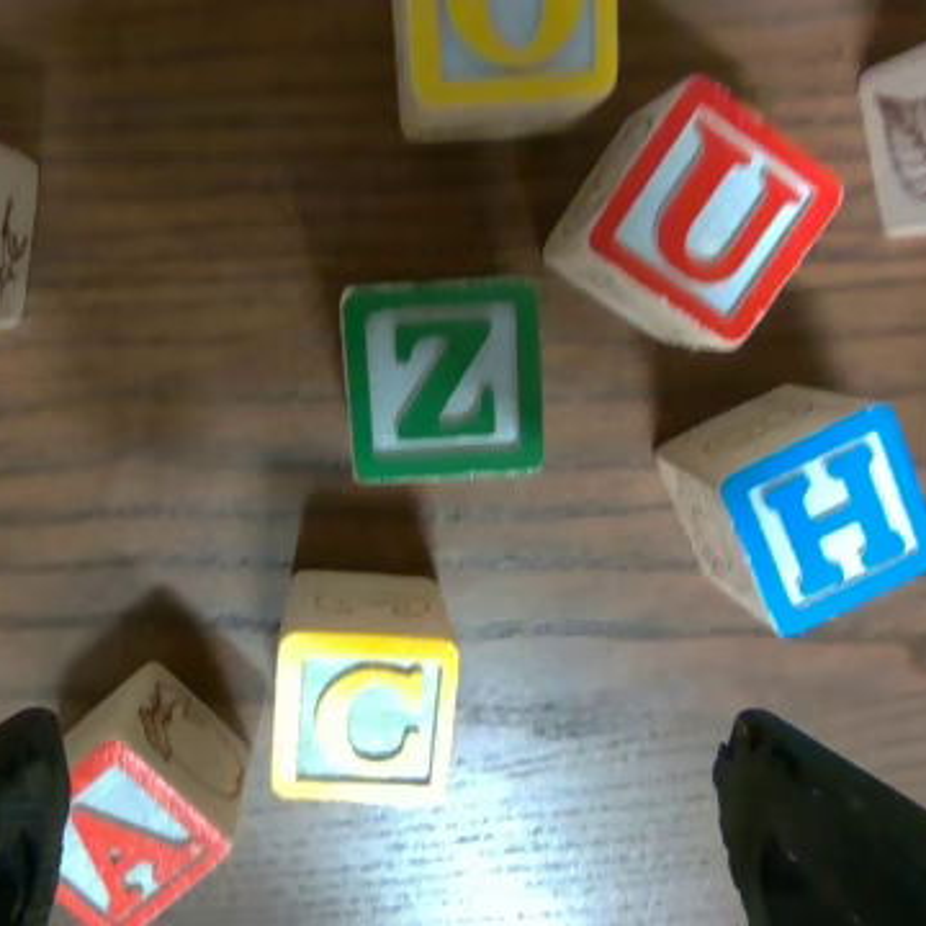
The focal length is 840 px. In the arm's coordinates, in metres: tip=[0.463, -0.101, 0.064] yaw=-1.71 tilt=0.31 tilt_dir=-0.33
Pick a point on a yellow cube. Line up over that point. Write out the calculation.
Yellow cube: at (366, 646)
Going straight down, the gripper lands at: (365, 635)
Offset right in the picture ≈ 0.000 m
Offset up in the picture ≈ -0.002 m
Picture right, in the arm's axes = (cos(yaw), sin(yaw)) = (cos(-1.71), sin(-1.71)) = (-0.139, -0.990)
Picture up, in the arm's axes = (-sin(yaw), cos(yaw)) = (0.990, -0.139)
Move = offset right × picture right + offset up × picture up = 0.000 × (-0.139, -0.990) + (-0.002) × (0.990, -0.139) = (-0.002, 0.000) m
Goal = tip + move = (0.463, -0.101) + (-0.002, 0.000) = (0.461, -0.101) m
Distance to move = √((-0.002)² + 0.000²) = 0.002 m
Already lined up (within 0.02 m)? 0.002 < 0.02, so yes
